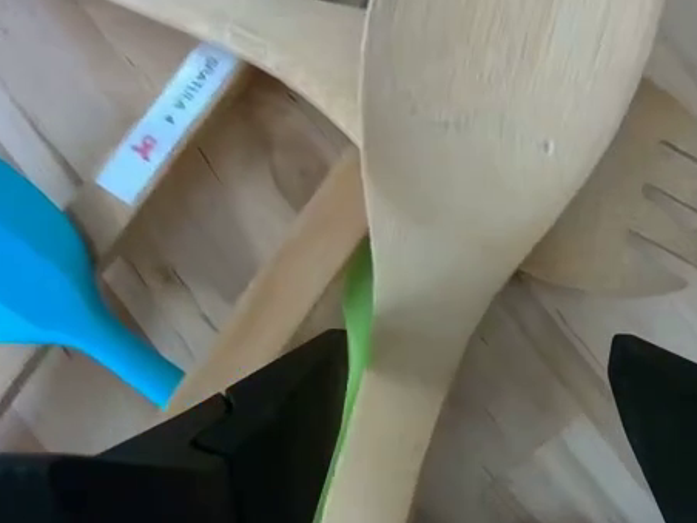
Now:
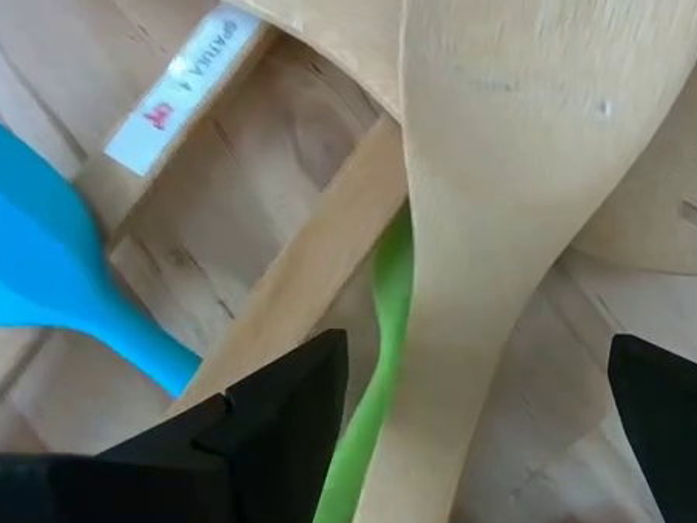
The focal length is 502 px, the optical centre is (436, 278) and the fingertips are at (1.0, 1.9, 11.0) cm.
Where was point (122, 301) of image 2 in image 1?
[111, 319]
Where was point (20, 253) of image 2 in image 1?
[17, 278]
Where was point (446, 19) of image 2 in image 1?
[401, 63]
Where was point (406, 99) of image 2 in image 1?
[365, 138]
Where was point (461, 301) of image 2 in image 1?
[418, 322]
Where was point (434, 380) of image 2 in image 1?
[393, 391]
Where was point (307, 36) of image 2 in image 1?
[279, 73]
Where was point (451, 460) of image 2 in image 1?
[410, 464]
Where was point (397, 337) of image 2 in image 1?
[363, 349]
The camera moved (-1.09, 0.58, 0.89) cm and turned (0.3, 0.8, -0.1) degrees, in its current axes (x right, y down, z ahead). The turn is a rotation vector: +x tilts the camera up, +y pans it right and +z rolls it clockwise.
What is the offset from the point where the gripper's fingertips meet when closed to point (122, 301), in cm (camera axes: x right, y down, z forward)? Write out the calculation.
In image 1: (111, 319)
Lens distortion: small
Corrected for the turn = (111, 319) rotated by (-0.3, -0.8, 0.1) degrees = (101, 321)
Disparity in x = 101 - 122 = -21 px
Pixels from centre = 101 - 436 = -335 px
Depth = (focal length * move right - pixels from centre * move ahead) / disparity = (502 * (-1.09) - (-335) * 0.89) / (-21) = (-547.18 - (-298.15)) / (-21) = -249.03 / (-21) = 11.9 cm
Right of the camera = (x - centre x) * depth / focal length = (122 - 436) * 11.9 / 502 = -7.4 cm
Down from the camera = (y - centre y) * depth / focal length = (301 - 278) * 11.9 / 502 = 0.5 cm
From the fingertips = (right, down, depth) - fingertips = (-7.4, 0.5, 11.9) - (1.0, 1.9, 11.0) = (-8.4, -1.4, 0.9) cm
Would closing now pinch that exact spot? no
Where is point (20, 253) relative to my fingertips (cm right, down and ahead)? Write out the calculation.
In image 1: (17, 278)
Lens distortion: small
Corrected for the turn = (17, 278) rotated by (-0.3, -0.8, 0.1) degrees = (5, 280)
Disparity in y = 280 - 253 = 27 px
Pixels from centre = 280 - 278 = 2 px
Depth = (focal length * move down - pixels from centre * move ahead) / disparity = (502 * 0.58 - 2 * 0.89) / 27 = (291.16 - 1.78) / 27 = 289.38 / 27 = 10.7 cm
Right of the camera = (x - centre x) * depth / focal length = (20 - 436) * 10.7 / 502 = -8.9 cm
Down from the camera = (y - centre y) * depth / focal length = (253 - 278) * 10.7 / 502 = -0.5 cm
From the fingertips = (right, down, depth) - fingertips = (-8.9, -0.5, 10.7) - (1.0, 1.9, 11.0) = (-9.9, -2.4, -0.3) cm
Would closing now pinch that exact spot? no
